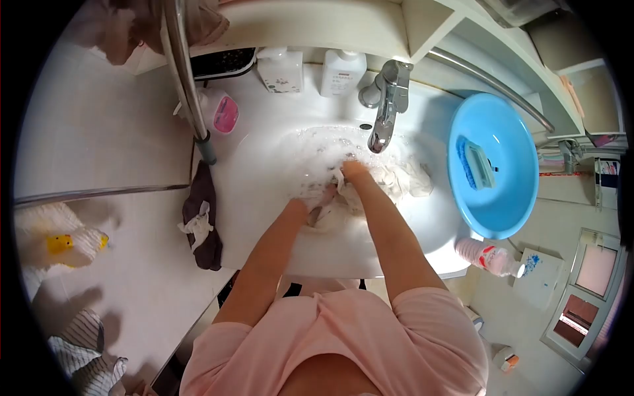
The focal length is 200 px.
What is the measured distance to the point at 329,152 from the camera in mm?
488

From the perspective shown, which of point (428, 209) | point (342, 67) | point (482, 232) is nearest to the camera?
point (342, 67)

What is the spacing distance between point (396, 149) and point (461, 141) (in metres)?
0.188

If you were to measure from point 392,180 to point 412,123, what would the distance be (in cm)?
16.3

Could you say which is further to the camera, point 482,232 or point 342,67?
point 482,232

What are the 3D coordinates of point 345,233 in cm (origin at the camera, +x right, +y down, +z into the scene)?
(5.6, 8.2, 50.4)

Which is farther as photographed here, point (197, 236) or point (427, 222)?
point (427, 222)

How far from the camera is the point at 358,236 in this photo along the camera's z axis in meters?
0.502

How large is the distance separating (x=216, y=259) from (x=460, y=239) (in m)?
0.637

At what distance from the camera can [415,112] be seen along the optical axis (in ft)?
1.432

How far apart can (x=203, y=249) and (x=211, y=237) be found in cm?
3.8

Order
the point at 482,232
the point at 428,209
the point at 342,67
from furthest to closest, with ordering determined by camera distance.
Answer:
the point at 428,209, the point at 482,232, the point at 342,67

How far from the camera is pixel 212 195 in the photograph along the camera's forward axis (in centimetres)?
40.3

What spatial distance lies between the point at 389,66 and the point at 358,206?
34.7 centimetres

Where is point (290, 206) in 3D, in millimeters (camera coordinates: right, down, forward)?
(-73, 13, 447)

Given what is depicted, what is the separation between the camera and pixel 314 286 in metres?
0.568

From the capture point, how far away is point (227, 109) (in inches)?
12.81

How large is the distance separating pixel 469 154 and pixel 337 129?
350 millimetres

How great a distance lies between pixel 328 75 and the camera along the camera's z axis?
0.992 feet

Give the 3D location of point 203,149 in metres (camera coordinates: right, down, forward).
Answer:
(-0.222, -0.095, 0.319)

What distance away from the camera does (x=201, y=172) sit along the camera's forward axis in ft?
1.287

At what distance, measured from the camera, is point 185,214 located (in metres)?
0.394
